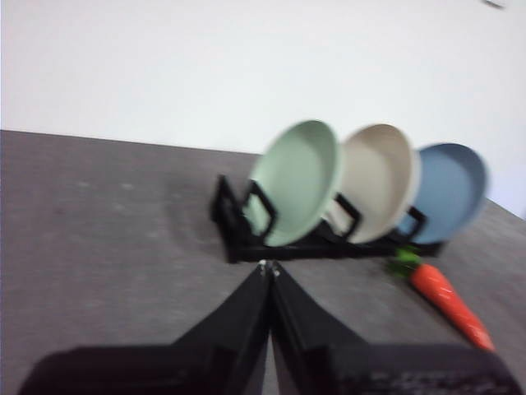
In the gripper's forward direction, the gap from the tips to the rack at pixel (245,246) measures 35.2 cm.
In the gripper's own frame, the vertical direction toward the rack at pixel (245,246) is down.
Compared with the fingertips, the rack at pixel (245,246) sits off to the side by 3.4 cm left.
